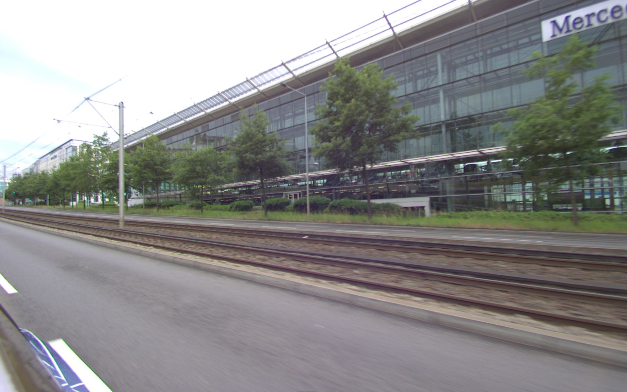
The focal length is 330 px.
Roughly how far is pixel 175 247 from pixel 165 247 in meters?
1.32

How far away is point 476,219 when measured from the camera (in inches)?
819

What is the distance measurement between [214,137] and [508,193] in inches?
2072

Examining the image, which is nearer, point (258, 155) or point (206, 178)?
point (258, 155)

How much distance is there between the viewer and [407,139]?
22783 millimetres

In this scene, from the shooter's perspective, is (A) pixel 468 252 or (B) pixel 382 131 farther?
(B) pixel 382 131

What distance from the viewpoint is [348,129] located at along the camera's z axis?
23.3m

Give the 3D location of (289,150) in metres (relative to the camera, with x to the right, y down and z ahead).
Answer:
(-1.99, -4.52, 34.24)

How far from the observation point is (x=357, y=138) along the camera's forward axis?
23.4 meters

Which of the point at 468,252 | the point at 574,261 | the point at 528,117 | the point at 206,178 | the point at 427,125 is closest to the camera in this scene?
the point at 574,261

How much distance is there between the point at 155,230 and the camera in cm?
1815

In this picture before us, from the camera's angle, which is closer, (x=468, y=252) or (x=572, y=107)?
(x=468, y=252)

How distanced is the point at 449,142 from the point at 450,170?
17.3 metres

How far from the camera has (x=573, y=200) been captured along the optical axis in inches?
663

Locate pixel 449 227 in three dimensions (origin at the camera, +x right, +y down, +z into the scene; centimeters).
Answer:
(864, 191, 1992)

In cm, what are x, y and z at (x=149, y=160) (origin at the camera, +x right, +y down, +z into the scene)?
(-2249, -475, 4595)

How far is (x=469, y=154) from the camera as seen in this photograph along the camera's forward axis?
102ft

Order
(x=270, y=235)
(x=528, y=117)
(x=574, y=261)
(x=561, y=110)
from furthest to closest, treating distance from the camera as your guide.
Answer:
(x=528, y=117) > (x=561, y=110) > (x=270, y=235) > (x=574, y=261)

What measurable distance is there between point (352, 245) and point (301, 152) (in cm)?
3840

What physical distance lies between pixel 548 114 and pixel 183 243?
17647 mm

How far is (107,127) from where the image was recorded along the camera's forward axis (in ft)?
63.3

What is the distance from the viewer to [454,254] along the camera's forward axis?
8.10 m

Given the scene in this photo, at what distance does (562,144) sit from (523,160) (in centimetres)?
260
